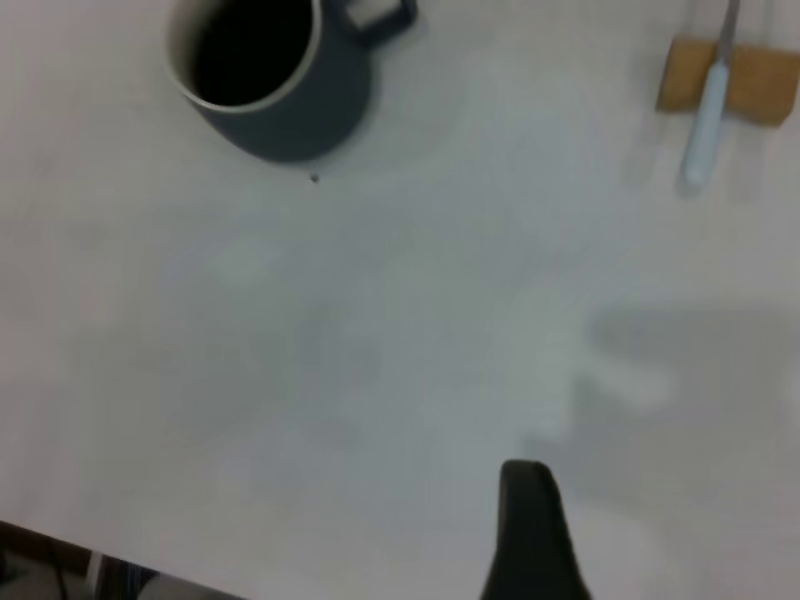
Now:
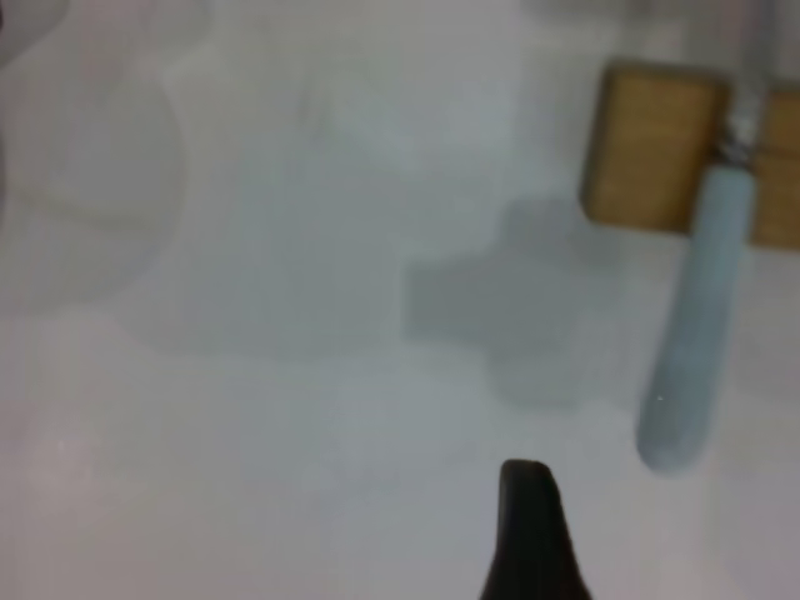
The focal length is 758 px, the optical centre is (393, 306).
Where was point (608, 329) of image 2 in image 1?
[662, 181]
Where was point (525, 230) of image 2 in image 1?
[620, 129]
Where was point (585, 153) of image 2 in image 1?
[651, 91]
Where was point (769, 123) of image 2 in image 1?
[734, 59]
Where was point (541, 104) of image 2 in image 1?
[630, 70]
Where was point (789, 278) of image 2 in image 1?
[755, 154]
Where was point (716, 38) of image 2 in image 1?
[712, 41]
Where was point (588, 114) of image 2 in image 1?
[652, 74]
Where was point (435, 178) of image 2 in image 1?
[576, 103]
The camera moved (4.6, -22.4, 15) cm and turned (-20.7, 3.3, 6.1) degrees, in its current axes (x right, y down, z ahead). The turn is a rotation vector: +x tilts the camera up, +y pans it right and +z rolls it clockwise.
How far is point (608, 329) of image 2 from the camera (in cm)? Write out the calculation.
Same point in image 1: (662, 181)
Lens distortion: small
With the camera's turn undone = (662, 181) rotated by (20.7, -3.3, -6.1) degrees = (616, -158)
Shift in y = -158 - 329 = -487 px
Pixels from centre = -158 - 306 = -464 px
Depth = (focal length × move down - pixels from centre × move ahead) / shift = (758 × (-22.4) - (-464) × 15) / (-487) = (-16979.2 - (-6960)) / (-487) = -10019.2 / (-487) = 20.6 cm
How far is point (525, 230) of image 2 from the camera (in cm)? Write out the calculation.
Same point in image 1: (620, 129)
Lens distortion: small
With the camera's turn undone = (620, 129) rotated by (20.7, -3.3, -6.1) degrees = (569, -222)
Shift in y = -222 - 230 = -452 px
Pixels from centre = -222 - 306 = -528 px
Depth = (focal length × move down - pixels from centre × move ahead) / shift = (758 × (-22.4) - (-528) × 15) / (-452) = (-16979.2 - (-7920)) / (-452) = -9059.2 / (-452) = 20.0 cm
